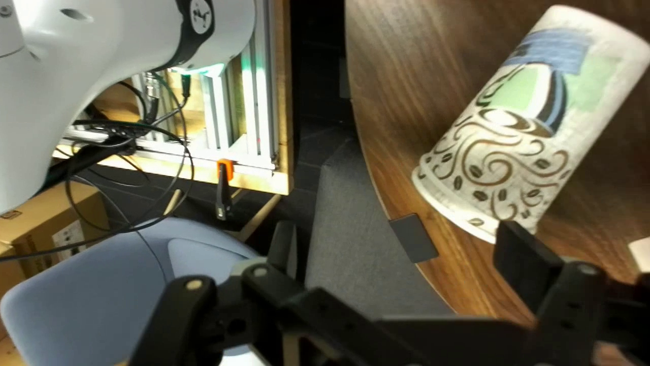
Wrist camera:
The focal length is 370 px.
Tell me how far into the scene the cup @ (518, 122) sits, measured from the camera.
About 0.22 m.

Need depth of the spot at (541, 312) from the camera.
Close to 0.09 m.

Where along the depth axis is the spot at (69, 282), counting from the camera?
1.23 m from the camera.

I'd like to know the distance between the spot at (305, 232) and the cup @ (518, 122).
My estimate is 1.26 m.

